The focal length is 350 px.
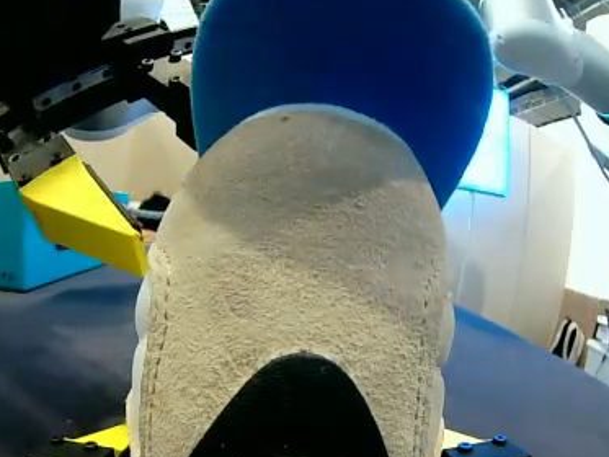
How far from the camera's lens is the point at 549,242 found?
7.492 feet

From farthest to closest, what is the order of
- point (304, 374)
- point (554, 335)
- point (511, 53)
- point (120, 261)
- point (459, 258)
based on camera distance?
point (554, 335) > point (459, 258) > point (511, 53) > point (120, 261) > point (304, 374)

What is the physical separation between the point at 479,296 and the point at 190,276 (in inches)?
97.38

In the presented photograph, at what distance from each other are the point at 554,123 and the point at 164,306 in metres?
4.41

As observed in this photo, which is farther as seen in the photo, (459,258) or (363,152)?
(459,258)

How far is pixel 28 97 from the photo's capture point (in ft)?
0.34

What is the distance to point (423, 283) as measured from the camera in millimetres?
73

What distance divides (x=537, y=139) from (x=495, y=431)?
9.198 feet

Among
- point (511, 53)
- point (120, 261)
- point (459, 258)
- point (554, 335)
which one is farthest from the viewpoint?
point (554, 335)

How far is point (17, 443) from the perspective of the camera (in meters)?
0.09

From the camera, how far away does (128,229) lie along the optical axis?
0.258 feet

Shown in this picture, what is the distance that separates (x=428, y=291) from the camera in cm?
7.3

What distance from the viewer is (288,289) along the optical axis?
0.07 metres

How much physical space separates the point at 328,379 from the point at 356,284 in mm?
20

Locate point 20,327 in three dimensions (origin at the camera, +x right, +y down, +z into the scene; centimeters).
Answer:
(-24.7, 7.4, 21.6)

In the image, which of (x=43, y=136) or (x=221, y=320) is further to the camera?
(x=43, y=136)

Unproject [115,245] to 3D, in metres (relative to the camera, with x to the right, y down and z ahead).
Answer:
(-0.048, 0.003, 0.079)

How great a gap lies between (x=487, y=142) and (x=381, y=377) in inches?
80.30

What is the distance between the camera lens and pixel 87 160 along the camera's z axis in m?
2.18

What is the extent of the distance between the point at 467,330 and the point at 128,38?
44.2 centimetres

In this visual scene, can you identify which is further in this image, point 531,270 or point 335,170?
point 531,270

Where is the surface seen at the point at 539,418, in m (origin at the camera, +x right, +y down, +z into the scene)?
(0.167, 0.120, 0.170)

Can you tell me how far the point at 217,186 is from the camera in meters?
0.08
